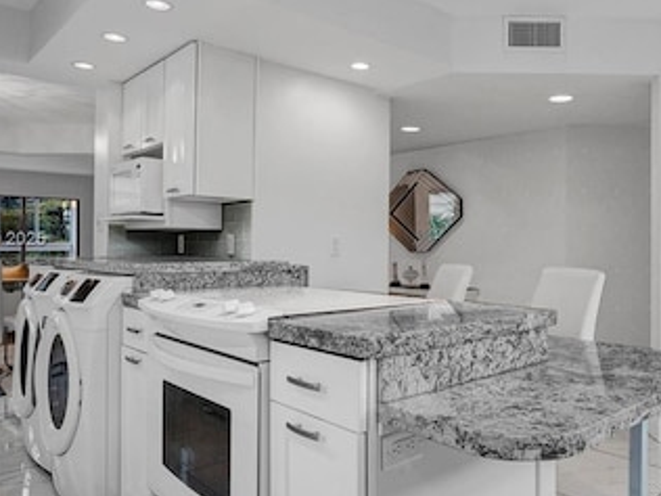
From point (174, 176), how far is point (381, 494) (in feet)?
8.63

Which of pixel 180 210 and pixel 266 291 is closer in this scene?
pixel 266 291

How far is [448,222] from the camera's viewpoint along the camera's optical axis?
6.17m

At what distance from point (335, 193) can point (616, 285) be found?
9.15ft

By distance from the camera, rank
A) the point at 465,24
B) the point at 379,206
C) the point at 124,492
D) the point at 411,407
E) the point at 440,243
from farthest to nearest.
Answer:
the point at 440,243, the point at 379,206, the point at 465,24, the point at 124,492, the point at 411,407

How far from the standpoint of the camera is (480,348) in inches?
60.4

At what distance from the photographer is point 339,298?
2281mm

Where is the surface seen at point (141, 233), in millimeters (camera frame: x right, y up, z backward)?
(-1325, 110, -4622)

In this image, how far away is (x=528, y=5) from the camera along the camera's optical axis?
126 inches

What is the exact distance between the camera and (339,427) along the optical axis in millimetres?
1401

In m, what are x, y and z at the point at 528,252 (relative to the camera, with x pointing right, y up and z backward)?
(1.94, -0.04, -5.37)

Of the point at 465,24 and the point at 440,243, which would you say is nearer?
the point at 465,24

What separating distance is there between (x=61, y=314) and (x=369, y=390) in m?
1.96

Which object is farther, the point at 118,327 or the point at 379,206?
the point at 379,206

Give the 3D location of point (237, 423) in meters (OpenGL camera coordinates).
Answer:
(-0.24, -0.50, -1.73)

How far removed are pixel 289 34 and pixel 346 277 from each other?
1647 mm

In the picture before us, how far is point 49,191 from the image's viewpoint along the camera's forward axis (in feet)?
30.0

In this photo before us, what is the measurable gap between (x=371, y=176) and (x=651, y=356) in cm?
270

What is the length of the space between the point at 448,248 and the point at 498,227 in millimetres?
729

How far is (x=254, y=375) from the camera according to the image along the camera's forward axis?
65.7 inches

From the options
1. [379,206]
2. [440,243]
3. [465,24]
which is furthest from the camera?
[440,243]

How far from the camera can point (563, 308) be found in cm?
247

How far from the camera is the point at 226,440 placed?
5.87ft
